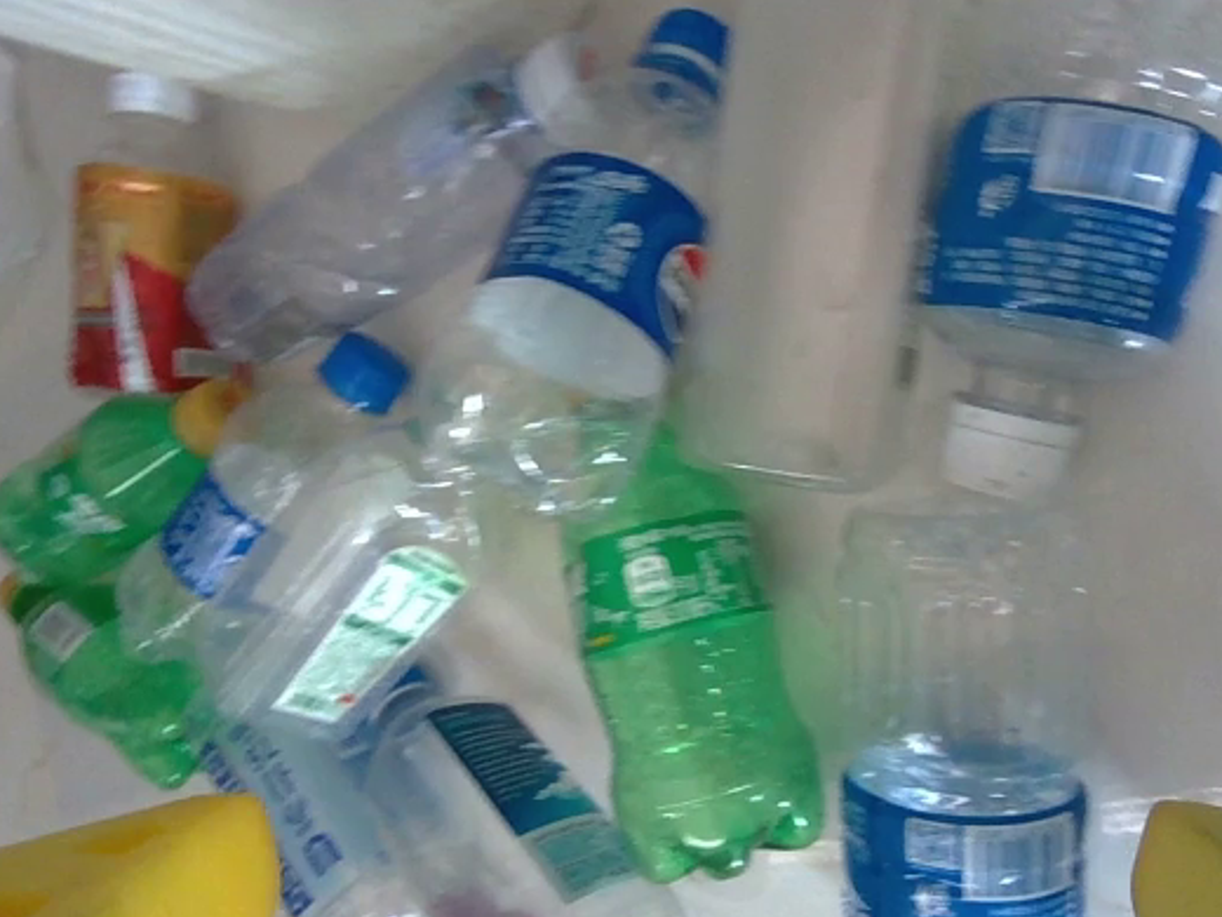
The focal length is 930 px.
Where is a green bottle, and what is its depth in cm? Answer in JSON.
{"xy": [715, 760], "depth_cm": 25.8}
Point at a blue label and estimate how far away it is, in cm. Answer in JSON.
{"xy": [1077, 208], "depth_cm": 19.6}
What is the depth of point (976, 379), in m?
0.240
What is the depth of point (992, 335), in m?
0.218
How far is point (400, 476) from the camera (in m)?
0.309
